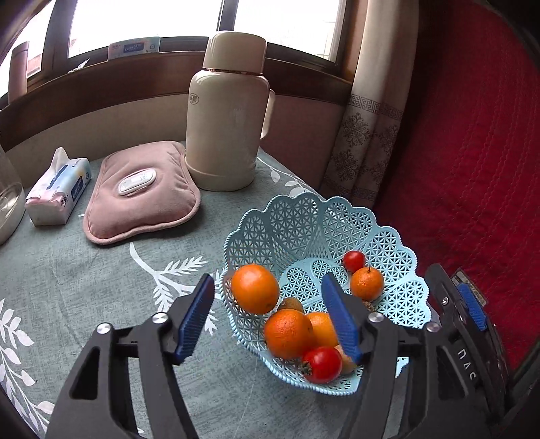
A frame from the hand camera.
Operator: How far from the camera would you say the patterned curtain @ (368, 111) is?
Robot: I'd say 64.1 cm.
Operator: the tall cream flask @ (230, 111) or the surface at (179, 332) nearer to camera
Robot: I'd say the surface at (179, 332).
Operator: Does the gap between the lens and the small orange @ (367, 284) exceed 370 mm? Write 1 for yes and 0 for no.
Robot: 0
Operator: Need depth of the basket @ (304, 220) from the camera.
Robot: About 24.7 cm from the camera.
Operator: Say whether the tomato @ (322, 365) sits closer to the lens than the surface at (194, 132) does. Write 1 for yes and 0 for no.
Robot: 1
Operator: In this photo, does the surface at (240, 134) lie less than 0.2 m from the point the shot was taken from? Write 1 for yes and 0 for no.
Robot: 0
